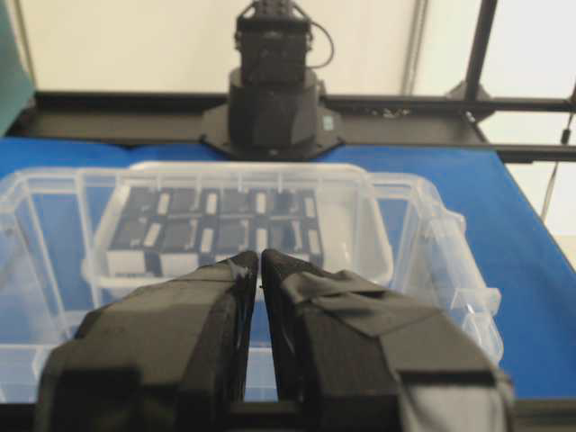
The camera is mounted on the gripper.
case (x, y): (423, 217)
